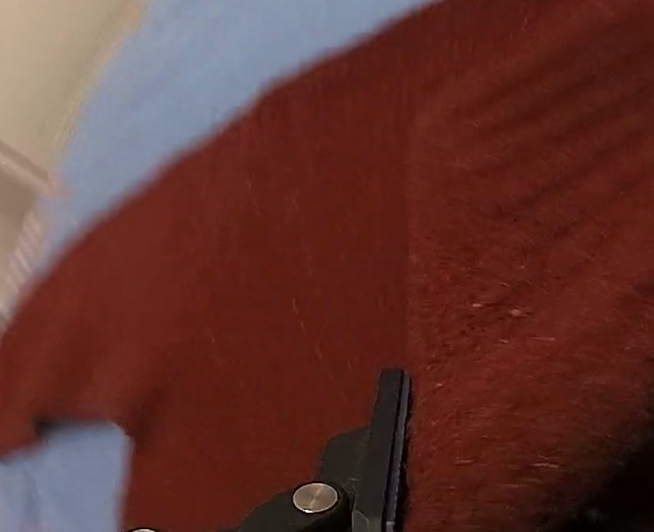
[request] Which is the closer of the two, the spot at pixel (78, 442) or the spot at pixel (187, 22)? Return JSON.
[reply] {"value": "spot at pixel (78, 442)"}
[request] Which is the closer of the two, the spot at pixel (328, 5) or the spot at pixel (379, 489)? Return JSON.
[reply] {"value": "spot at pixel (379, 489)"}
[request] Which is the closer of the two, the spot at pixel (260, 59) or the spot at pixel (535, 122)? Return JSON.
[reply] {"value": "spot at pixel (535, 122)"}
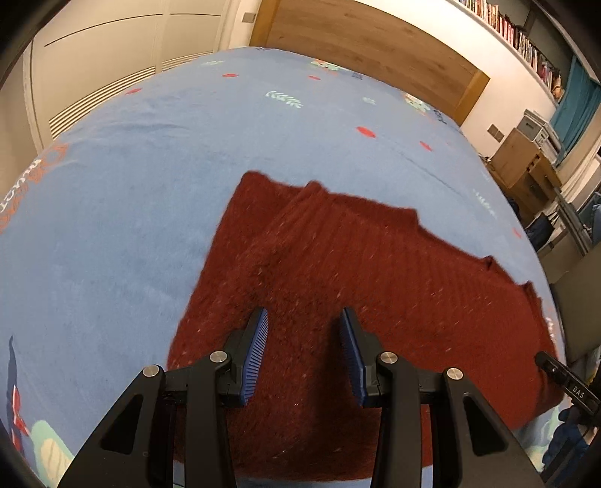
[request] Which is the closer of the two, the spot at pixel (125, 172) or the spot at pixel (135, 103)? Return JSON.
[reply] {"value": "spot at pixel (125, 172)"}
[request] Which is the closer of the two, the spot at pixel (189, 215) or the spot at pixel (479, 145)? Return JSON.
[reply] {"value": "spot at pixel (189, 215)"}
[request] Which is the closer of the two, the spot at pixel (411, 146) or the spot at pixel (194, 208)? Return JSON.
[reply] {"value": "spot at pixel (194, 208)"}
